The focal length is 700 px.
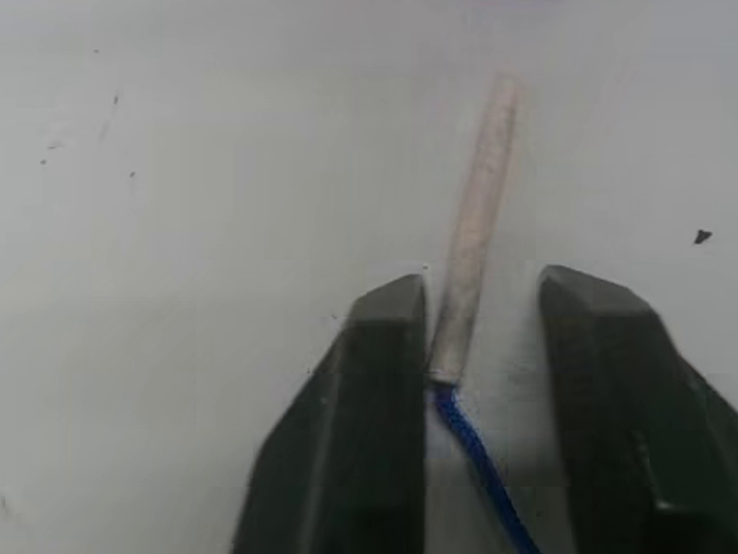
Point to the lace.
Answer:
(480,222)

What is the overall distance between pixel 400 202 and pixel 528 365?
31 mm

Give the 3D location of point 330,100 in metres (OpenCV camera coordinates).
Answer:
(-0.007, -0.030, 0.118)

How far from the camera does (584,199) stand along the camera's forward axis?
0.10m

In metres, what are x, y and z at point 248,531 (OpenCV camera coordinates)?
(-0.010, 0.022, 0.064)

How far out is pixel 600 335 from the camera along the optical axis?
7.5cm

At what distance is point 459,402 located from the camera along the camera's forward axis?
95 millimetres

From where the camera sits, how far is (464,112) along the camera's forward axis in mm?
113

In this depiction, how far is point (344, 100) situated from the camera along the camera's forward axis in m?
0.12

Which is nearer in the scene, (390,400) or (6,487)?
(390,400)

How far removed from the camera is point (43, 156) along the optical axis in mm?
121

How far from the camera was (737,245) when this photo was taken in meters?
0.10

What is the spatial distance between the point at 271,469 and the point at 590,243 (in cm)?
5.9

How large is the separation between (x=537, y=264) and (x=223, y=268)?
47 mm

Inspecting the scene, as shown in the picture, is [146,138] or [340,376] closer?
[340,376]

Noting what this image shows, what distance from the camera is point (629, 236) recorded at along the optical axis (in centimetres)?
10.2
